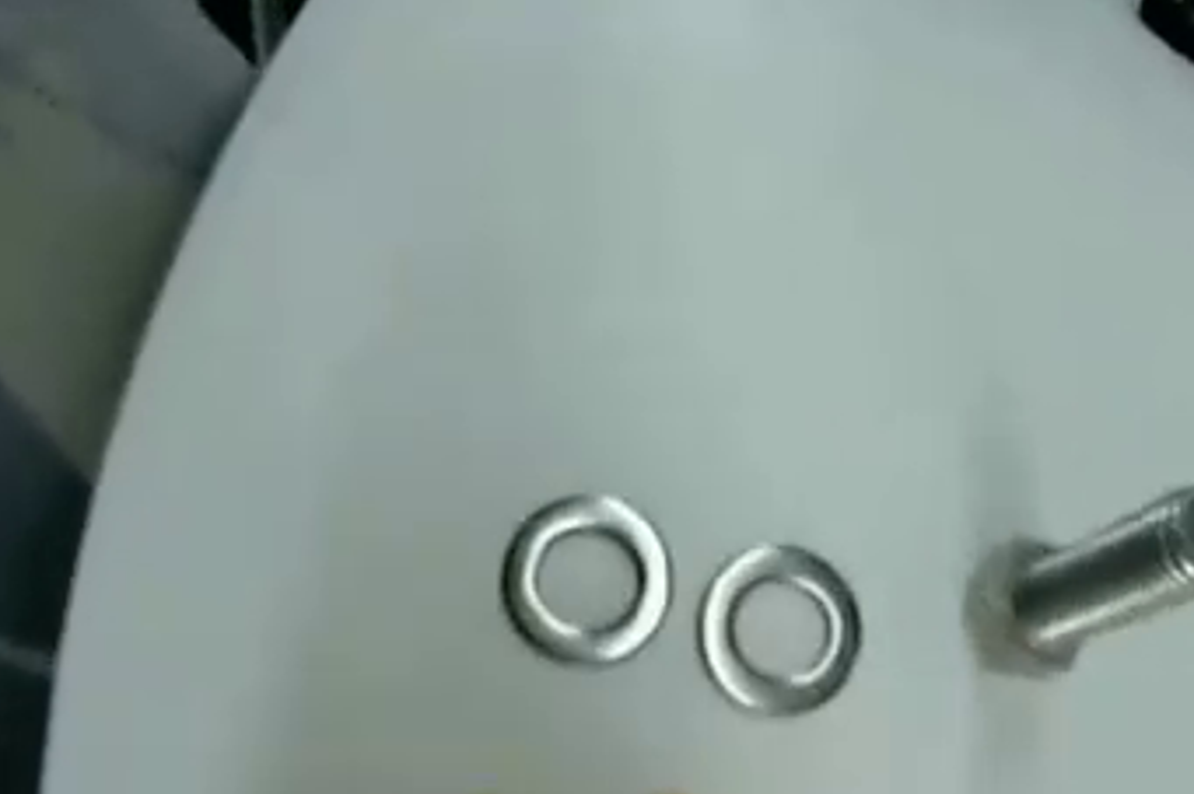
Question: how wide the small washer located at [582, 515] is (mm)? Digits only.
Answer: 35

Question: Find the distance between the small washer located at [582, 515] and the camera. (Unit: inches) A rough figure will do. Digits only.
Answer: 6

